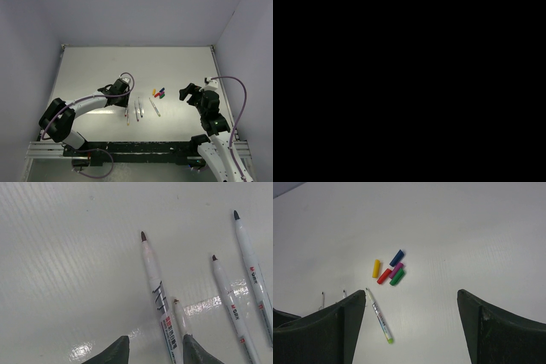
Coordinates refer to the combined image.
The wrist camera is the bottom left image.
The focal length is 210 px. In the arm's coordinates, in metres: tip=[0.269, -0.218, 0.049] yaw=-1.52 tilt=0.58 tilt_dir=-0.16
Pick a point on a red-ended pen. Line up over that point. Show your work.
Red-ended pen: at (162, 307)
Where the gripper would land: (152, 323)
Gap right in the image ≈ 0.009 m
Gap up in the image ≈ 0.015 m
Image right, in the arm's axes = (cos(yaw), sin(yaw)) = (cos(-1.52), sin(-1.52)) = (0.051, -0.999)
Image up, in the arm's axes = (-sin(yaw), cos(yaw)) = (0.999, 0.051)
Move = gap right × image right + gap up × image up = 0.009 × (0.051, -0.999) + 0.015 × (0.999, 0.051) = (0.015, -0.008) m
New position = tip + move = (0.269, -0.218) + (0.015, -0.008) = (0.284, -0.226) m
Distance to move = √(0.015² + (-0.008)²) = 0.017 m
Lined up before the move (within 0.02 m)? 0.017 < 0.02, so yes
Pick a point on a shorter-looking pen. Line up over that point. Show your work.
Shorter-looking pen: at (181, 317)
Where the gripper would land: (152, 323)
Gap right in the image ≈ 0.024 m
Gap up in the image ≈ 0.006 m
Image right, in the arm's axes = (cos(yaw), sin(yaw)) = (cos(-1.52), sin(-1.52)) = (0.051, -0.999)
Image up, in the arm's axes = (-sin(yaw), cos(yaw)) = (0.999, 0.051)
Move = gap right × image right + gap up × image up = 0.024 × (0.051, -0.999) + 0.006 × (0.999, 0.051) = (0.007, -0.024) m
New position = tip + move = (0.269, -0.218) + (0.007, -0.024) = (0.276, -0.242) m
Distance to move = √(0.007² + (-0.024)²) = 0.025 m
Lined up before the move (within 0.02 m)? 0.025 ≥ 0.02, so no
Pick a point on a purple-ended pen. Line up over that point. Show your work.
Purple-ended pen: at (236, 317)
Where the gripper would land: (152, 323)
Gap right in the image ≈ 0.071 m
Gap up in the image ≈ 0.005 m
Image right, in the arm's axes = (cos(yaw), sin(yaw)) = (cos(-1.52), sin(-1.52)) = (0.051, -0.999)
Image up, in the arm's axes = (-sin(yaw), cos(yaw)) = (0.999, 0.051)
Move = gap right × image right + gap up × image up = 0.071 × (0.051, -0.999) + 0.005 × (0.999, 0.051) = (0.009, -0.071) m
New position = tip + move = (0.269, -0.218) + (0.009, -0.071) = (0.278, -0.289) m
Distance to move = √(0.009² + (-0.071)²) = 0.072 m
Lined up before the move (within 0.02 m)? 0.072 ≥ 0.02, so no
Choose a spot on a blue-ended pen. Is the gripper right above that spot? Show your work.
Blue-ended pen: at (257, 281)
Where the gripper would land: (152, 323)
Gap right in the image ≈ 0.087 m
Gap up in the image ≈ 0.036 m
Image right, in the arm's axes = (cos(yaw), sin(yaw)) = (cos(-1.52), sin(-1.52)) = (0.051, -0.999)
Image up, in the arm's axes = (-sin(yaw), cos(yaw)) = (0.999, 0.051)
Move = gap right × image right + gap up × image up = 0.087 × (0.051, -0.999) + 0.036 × (0.999, 0.051) = (0.040, -0.085) m
New position = tip + move = (0.269, -0.218) + (0.040, -0.085) = (0.309, -0.303) m
Distance to move = √(0.040² + (-0.085)²) = 0.094 m
Lined up (within 0.02 m)? 0.094 ≥ 0.02, so no
